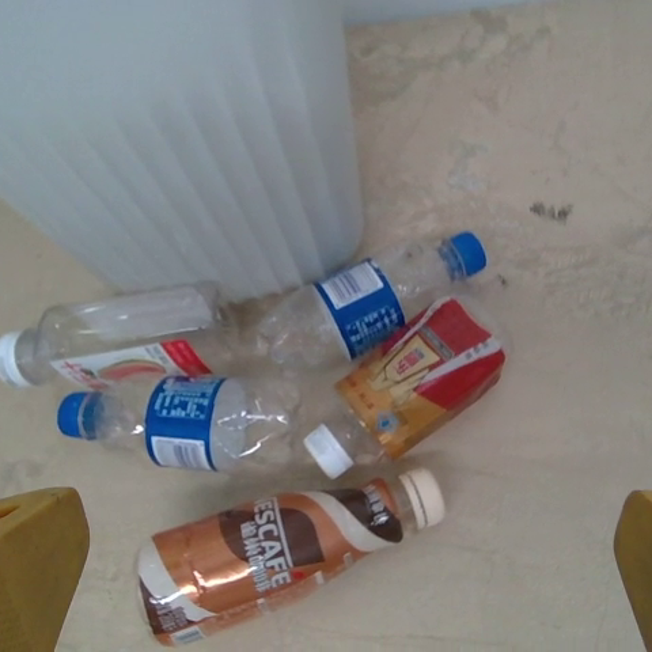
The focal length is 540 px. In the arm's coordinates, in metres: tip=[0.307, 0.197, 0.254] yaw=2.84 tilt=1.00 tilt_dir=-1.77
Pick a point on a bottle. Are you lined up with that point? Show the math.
Bottle: at (216, 571)
Where the gripper would land, going straight down: (419, 595)
Error right in the picture ~ -0.095 m
Error up in the picture ~ 0.007 m
Picture right, in the arm's axes = (cos(yaw), sin(yaw)) = (cos(2.84), sin(2.84)) = (-0.955, 0.297)
Picture up, in the arm's axes = (-sin(yaw), cos(yaw)) = (-0.297, -0.955)
Move = error right * picture right + error up * picture up = -0.095 * (-0.955, 0.297) + 0.007 * (-0.297, -0.955) = (0.089, -0.035) m
Target = tip + move = (0.307, 0.197) + (0.089, -0.035) = (0.396, 0.162) m
Distance to move = sqrt(0.089**2 + (-0.035)**2) = 0.096 m
Lined up (within 0.02 m)? 0.096 >= 0.02, so no
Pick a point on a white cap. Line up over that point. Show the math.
White cap: at (421, 485)
Where the gripper would land, going straight down: (419, 595)
Error right in the picture ~ 0.006 m
Error up in the picture ~ 0.053 m
Picture right, in the arm's axes = (cos(yaw), sin(yaw)) = (cos(2.84), sin(2.84)) = (-0.955, 0.297)
Picture up, in the arm's axes = (-sin(yaw), cos(yaw)) = (-0.297, -0.955)
Move = error right * picture right + error up * picture up = 0.006 * (-0.955, 0.297) + 0.053 * (-0.297, -0.955) = (-0.021, -0.049) m
Target = tip + move = (0.307, 0.197) + (-0.021, -0.049) = (0.286, 0.148) m
Distance to move = sqrt((-0.021)**2 + (-0.049)**2) = 0.053 m
Lined up before the move (within 0.02 m)? 0.053 >= 0.02, so no
